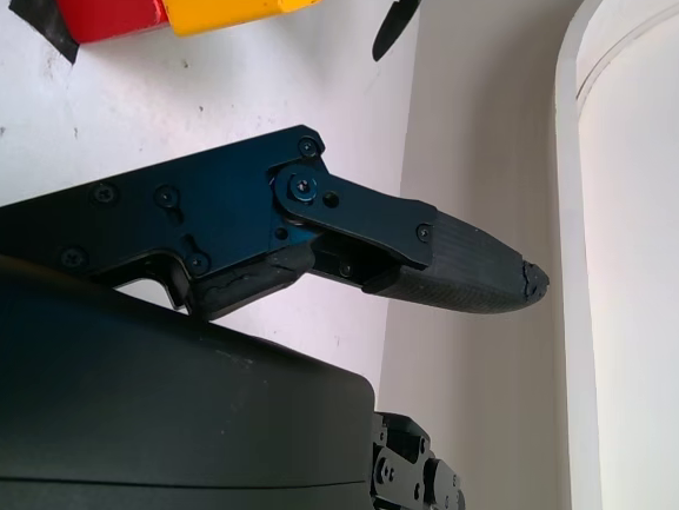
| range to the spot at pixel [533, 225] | 85 centimetres |
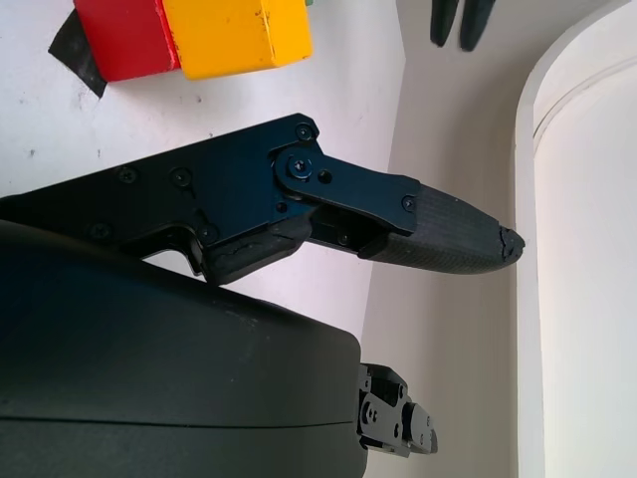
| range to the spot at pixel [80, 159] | 19 centimetres |
